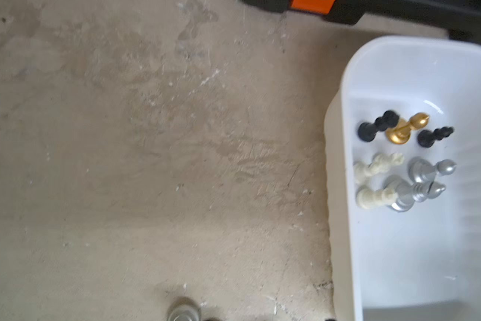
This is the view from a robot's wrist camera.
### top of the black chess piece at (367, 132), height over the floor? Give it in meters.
0.049 metres

